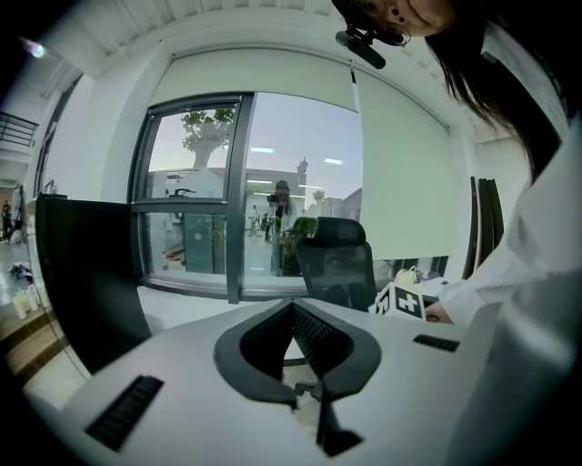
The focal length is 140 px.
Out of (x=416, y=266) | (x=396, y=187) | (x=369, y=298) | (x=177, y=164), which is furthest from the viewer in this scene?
(x=416, y=266)

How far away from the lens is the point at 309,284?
65.6cm

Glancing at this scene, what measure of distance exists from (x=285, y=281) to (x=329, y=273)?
42.7 cm

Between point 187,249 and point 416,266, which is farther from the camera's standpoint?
point 416,266

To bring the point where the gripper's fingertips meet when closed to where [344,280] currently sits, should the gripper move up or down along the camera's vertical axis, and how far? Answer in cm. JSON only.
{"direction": "down", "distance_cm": 21.8}

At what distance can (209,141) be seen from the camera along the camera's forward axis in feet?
2.603

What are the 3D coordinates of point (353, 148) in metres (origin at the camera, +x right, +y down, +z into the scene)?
(0.461, -0.624, 0.883)

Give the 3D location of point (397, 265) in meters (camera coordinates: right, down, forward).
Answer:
(1.193, 0.375, 1.294)

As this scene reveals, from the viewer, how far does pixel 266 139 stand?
32.89 inches

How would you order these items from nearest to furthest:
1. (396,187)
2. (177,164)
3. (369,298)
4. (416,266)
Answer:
1. (369,298)
2. (177,164)
3. (396,187)
4. (416,266)

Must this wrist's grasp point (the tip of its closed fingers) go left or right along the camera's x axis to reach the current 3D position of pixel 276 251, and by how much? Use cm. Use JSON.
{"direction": "left", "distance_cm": 11.4}

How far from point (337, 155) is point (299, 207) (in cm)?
48.0

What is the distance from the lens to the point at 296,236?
96.4 centimetres

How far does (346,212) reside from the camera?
3.133ft

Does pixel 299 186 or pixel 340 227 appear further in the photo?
pixel 299 186

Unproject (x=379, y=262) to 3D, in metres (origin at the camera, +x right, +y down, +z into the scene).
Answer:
(0.986, 0.343, 1.365)

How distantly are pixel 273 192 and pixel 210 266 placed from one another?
75.1 cm

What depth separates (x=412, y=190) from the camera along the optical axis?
0.960 meters

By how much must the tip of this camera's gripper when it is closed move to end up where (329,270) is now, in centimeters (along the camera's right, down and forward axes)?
(19.8, 15.7, 60.2)

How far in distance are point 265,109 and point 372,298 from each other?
1448mm

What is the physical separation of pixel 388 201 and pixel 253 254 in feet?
3.654

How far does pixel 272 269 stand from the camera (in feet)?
3.260

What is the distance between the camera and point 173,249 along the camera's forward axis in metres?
0.935

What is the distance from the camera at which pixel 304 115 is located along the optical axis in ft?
2.688

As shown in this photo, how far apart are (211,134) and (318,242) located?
1060 mm

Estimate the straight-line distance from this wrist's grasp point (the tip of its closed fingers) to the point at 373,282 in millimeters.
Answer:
855
